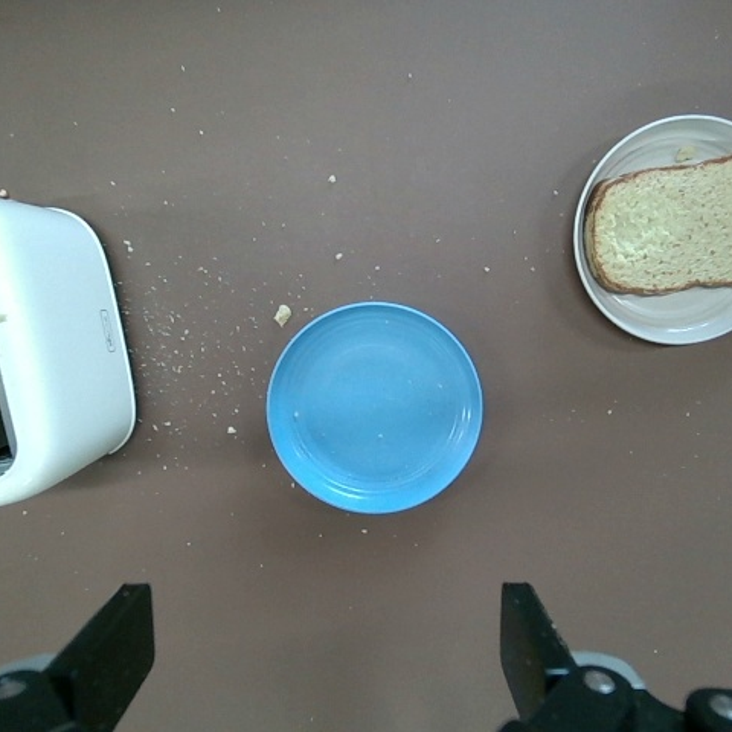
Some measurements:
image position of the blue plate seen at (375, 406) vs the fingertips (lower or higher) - higher
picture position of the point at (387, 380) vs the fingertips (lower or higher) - higher
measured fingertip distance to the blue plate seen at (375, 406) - 39.7 cm
